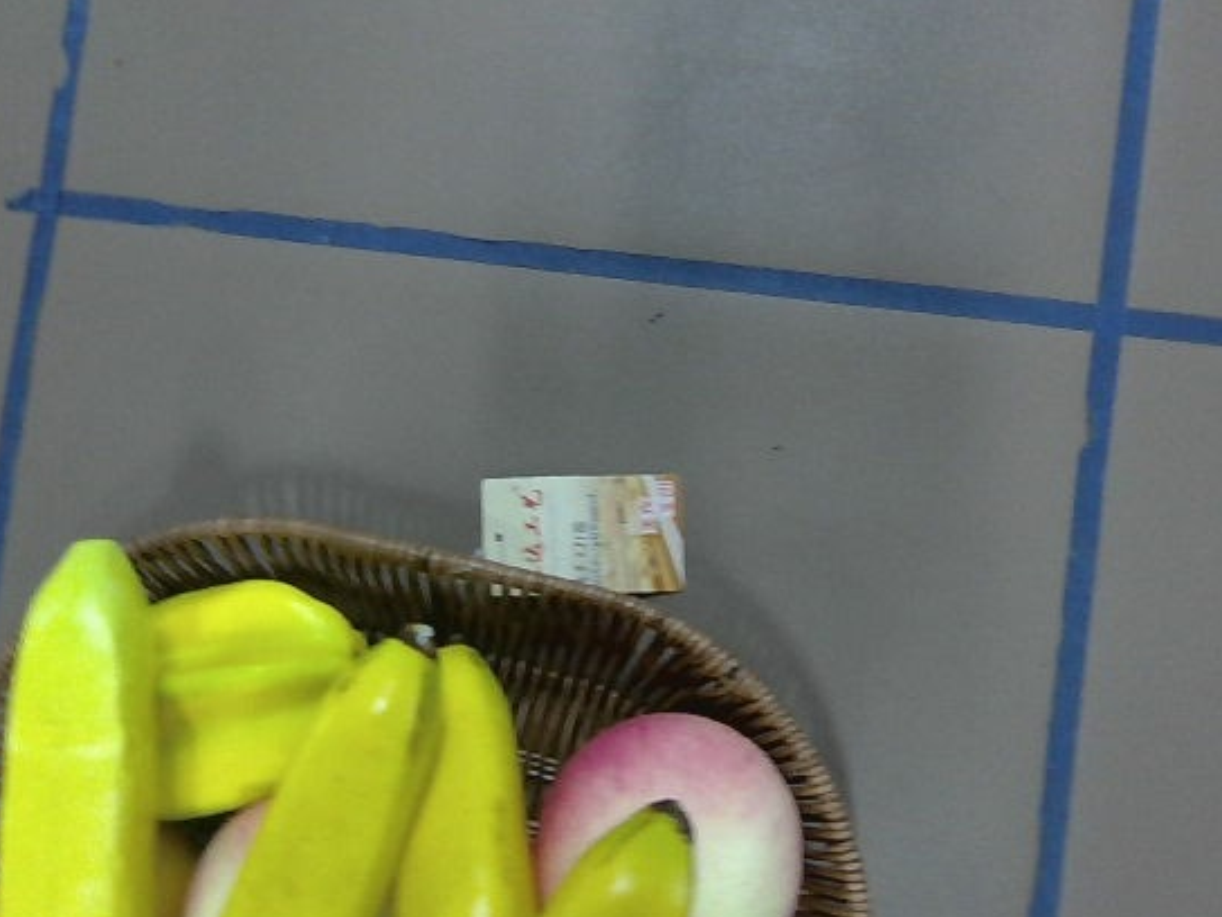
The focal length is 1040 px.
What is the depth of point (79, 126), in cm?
40.7
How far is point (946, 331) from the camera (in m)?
0.37
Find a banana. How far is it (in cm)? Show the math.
Pixel: (468, 882)
Edge pixels: (409, 841), (526, 841)
Size in pixels = 526 - 409 = 117 px
Actual size ≈ 3.3 cm
Distance from the camera = focal length × actual size / size in pixels = 1040 × 3.3 / 117 = 29.3 cm
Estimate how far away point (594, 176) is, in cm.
38.8
